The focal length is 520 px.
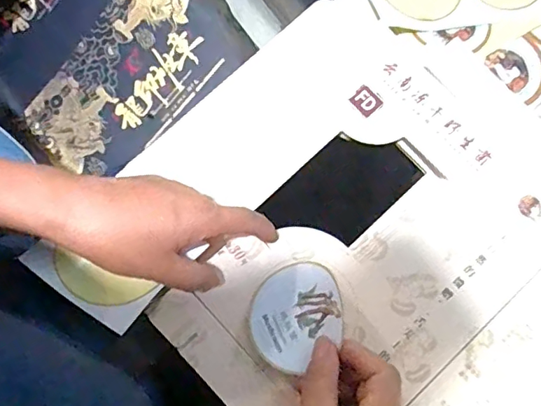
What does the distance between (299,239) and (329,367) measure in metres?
0.104

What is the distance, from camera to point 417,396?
1.206 ft

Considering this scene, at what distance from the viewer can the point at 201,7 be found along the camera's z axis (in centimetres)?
82.3

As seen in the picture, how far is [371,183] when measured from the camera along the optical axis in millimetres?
426

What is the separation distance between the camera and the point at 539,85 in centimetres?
48.3

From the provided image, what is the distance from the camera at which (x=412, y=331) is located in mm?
377

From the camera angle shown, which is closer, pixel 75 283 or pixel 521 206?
pixel 75 283

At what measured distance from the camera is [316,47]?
417mm

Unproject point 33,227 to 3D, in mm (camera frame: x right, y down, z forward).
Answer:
(-139, 14, 303)

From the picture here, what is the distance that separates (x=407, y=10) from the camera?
48.7cm

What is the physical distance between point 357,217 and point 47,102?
64.8 cm

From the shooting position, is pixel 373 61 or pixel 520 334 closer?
pixel 520 334

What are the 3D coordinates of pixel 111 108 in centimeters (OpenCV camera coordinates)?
(-26.5, -15.7, 86.0)

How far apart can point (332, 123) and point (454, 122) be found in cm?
9.6

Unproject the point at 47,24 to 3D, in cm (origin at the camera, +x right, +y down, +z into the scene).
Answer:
(-37.3, -29.8, 86.3)

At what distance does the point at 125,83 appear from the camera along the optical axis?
0.855m

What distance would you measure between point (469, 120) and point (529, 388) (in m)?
0.204

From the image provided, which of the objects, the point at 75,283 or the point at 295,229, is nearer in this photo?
the point at 75,283

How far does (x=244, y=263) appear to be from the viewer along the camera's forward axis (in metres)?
0.391

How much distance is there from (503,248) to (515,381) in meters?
0.095

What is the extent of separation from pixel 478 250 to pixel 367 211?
92mm
